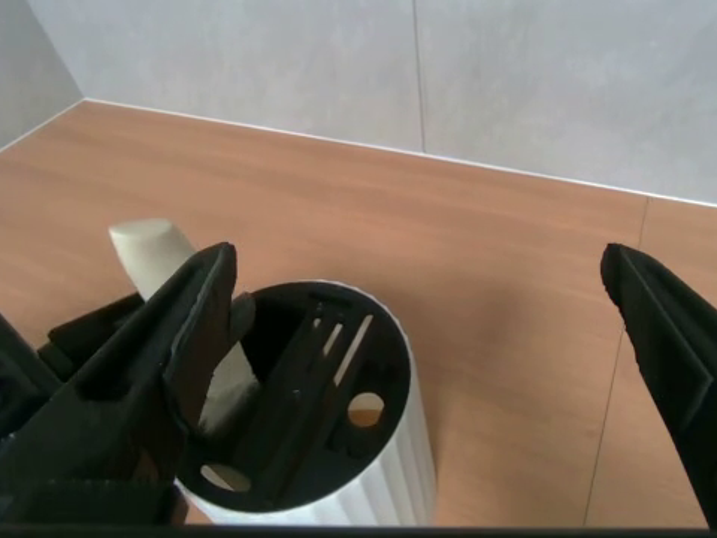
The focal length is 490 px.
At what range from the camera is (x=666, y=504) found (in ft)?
1.231

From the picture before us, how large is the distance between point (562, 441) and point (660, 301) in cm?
38.1

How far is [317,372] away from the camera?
11.32 inches

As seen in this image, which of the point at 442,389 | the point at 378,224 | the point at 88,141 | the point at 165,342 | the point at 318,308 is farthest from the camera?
the point at 88,141

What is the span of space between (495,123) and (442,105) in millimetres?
77

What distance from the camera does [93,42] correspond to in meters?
0.957

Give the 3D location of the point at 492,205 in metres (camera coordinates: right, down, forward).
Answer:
(0.181, -0.085, 0.646)

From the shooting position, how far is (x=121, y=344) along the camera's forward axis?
0.090 meters

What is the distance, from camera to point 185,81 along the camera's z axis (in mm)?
904

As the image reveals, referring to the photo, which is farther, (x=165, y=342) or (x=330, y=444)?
(x=330, y=444)

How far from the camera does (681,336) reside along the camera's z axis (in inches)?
3.54

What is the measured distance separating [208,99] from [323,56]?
302 millimetres

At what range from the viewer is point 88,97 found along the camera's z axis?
1.059 meters

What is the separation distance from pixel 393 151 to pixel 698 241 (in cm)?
43.1

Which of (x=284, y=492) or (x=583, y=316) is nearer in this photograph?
(x=284, y=492)

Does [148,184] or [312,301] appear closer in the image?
[312,301]

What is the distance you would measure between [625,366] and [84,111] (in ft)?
3.591

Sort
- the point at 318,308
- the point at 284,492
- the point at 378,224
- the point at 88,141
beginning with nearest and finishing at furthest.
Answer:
the point at 284,492
the point at 318,308
the point at 378,224
the point at 88,141

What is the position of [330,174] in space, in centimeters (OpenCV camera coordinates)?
(-4.2, -14.7, 76.3)

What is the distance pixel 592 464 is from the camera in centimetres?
40.8

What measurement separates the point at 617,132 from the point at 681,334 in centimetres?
55.8

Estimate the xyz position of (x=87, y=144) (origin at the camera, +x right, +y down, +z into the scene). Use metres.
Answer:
(-0.520, -0.240, 0.960)

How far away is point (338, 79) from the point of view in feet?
2.375
